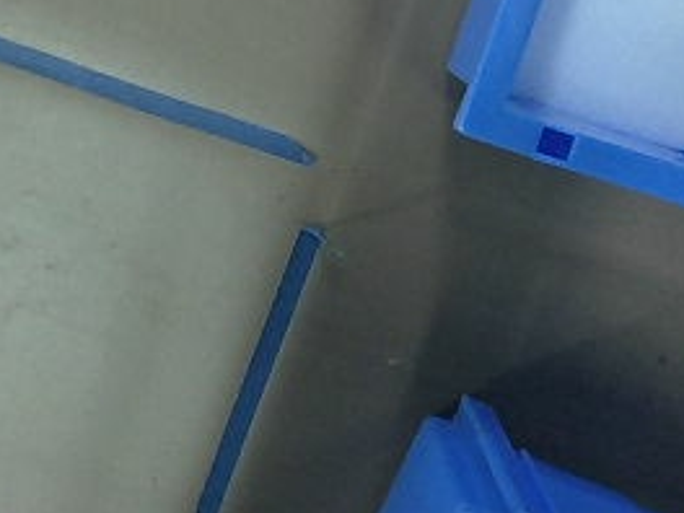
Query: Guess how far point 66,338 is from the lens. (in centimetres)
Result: The camera's distance to point 66,338 comes out to 51.3 centimetres.
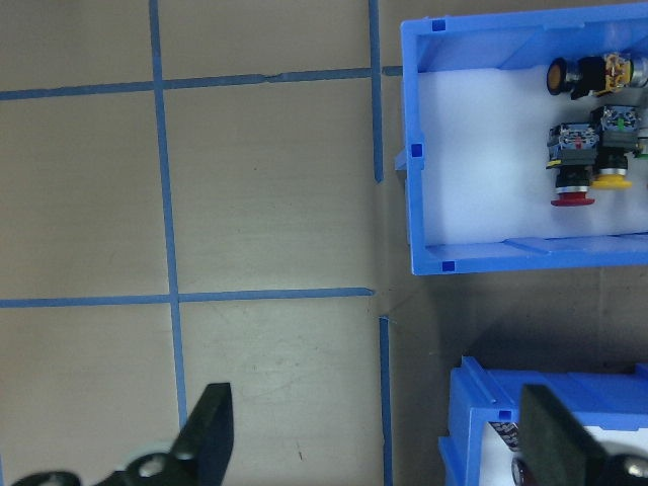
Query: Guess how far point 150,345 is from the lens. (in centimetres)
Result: The camera's distance to point 150,345 comes out to 54.6 centimetres.
